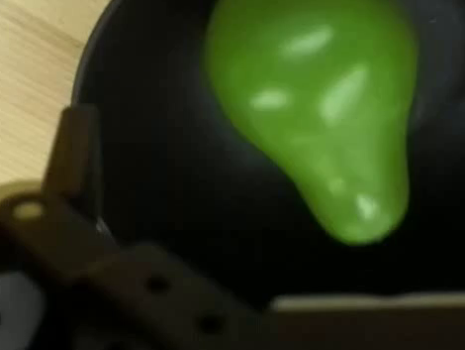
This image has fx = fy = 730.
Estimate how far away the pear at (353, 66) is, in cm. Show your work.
Real size ≈ 5.8 cm
Edges: (258, 150), (407, 20)
Apparent size = √((407 − 258)² + (150 − 20)²) = 198 px
Depth = focal length × real size ÷ apparent size = 730 × 5.8 ÷ 198 = 21.4 cm
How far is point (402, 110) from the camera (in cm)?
21.5
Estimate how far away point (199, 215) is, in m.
0.267
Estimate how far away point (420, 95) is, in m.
0.263
